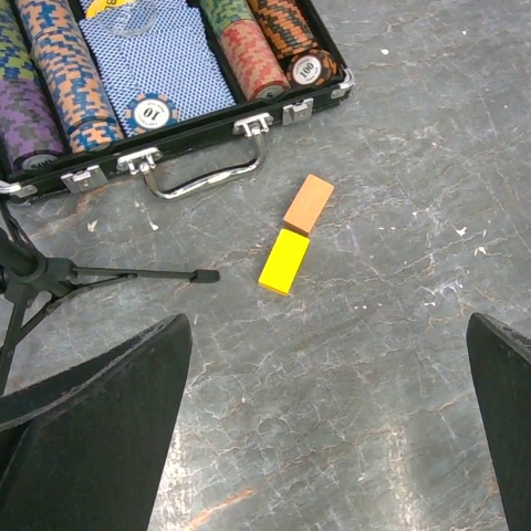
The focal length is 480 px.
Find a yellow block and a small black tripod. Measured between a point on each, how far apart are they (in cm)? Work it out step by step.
Yellow block: pixel (290, 248), depth ~ 39.1 cm
Small black tripod: pixel (22, 276), depth ~ 28.9 cm
Gap across the image ~ 15.5 cm
Depth gap = 39.1 - 28.9 = 10.2 cm
Distance = sqrt(gap across the image**2 + depth gap**2) = sqrt(15.5**2 + 10.2**2) = 18.6 cm
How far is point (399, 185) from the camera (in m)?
0.441
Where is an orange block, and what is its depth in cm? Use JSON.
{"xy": [302, 215], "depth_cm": 40.2}
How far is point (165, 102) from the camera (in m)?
0.393
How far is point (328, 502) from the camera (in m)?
0.350
